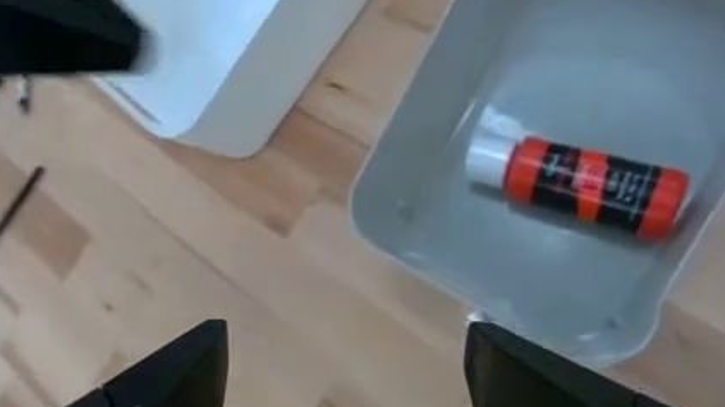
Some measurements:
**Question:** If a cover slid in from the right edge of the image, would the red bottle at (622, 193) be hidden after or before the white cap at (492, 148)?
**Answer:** before

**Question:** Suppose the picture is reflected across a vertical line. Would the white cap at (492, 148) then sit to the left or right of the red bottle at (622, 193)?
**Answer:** right

